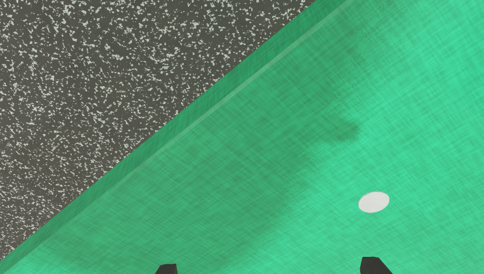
**Question:** Is 10 cm more than the distance from the fingertips to the coin?
**Answer:** no

**Question:** Tell me how far the end effector's fingertips are from the spot at (215, 206). I need it in cm. Just the number.
**Answer:** 17.9

**Question:** How far should you strafe to line up with the spot at (462, 132) (cm)? Just the number. Count left as positive.
**Answer:** -14.3

**Question:** How far do I need to slide sideways to line up with the spot at (380, 18) (cm)? Just the number. Use signs: + is left.
**Answer:** -7.0

**Question:** Determine the axial distance between the fingertips and the spot at (380, 18). I need it in cm. Just the number.
**Answer:** 13.0

